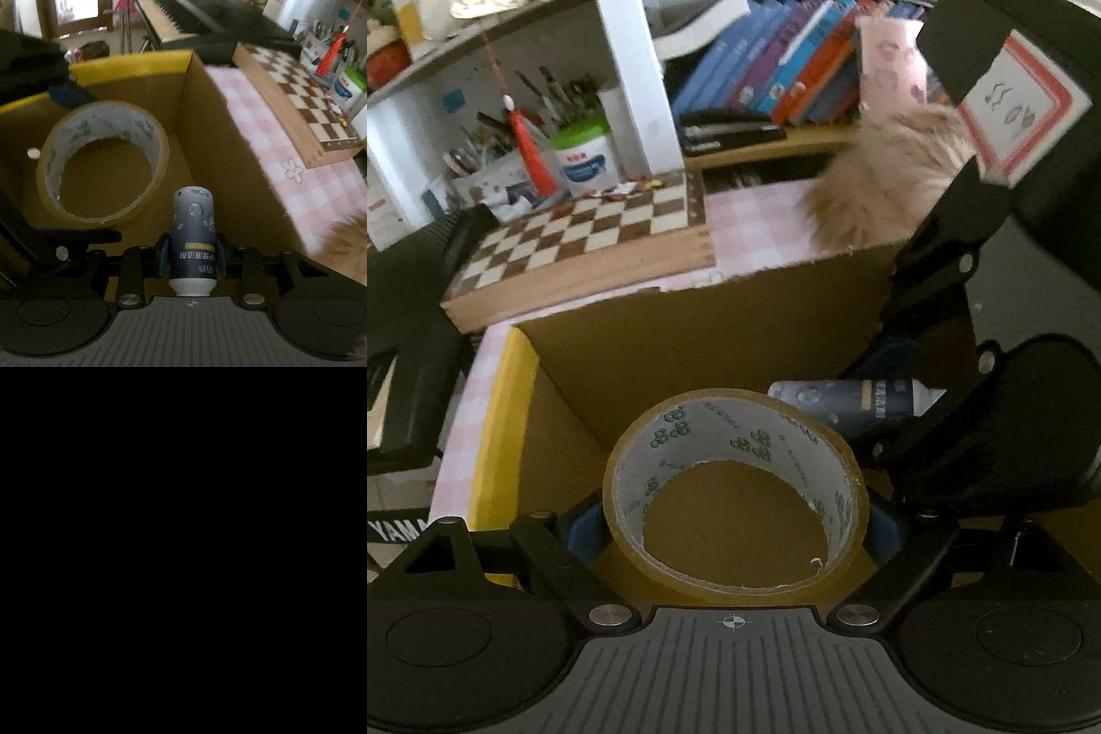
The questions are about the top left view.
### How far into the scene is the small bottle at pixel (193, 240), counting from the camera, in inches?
5 in.

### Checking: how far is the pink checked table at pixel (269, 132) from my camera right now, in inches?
11 in.

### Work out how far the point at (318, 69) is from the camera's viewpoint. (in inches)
13 in.

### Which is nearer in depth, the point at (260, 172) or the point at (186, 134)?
The point at (260, 172).

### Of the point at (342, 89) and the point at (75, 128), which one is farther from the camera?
The point at (342, 89).

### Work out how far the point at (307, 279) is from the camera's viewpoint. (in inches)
2 in.

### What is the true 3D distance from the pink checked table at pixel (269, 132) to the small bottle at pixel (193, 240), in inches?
9 in.

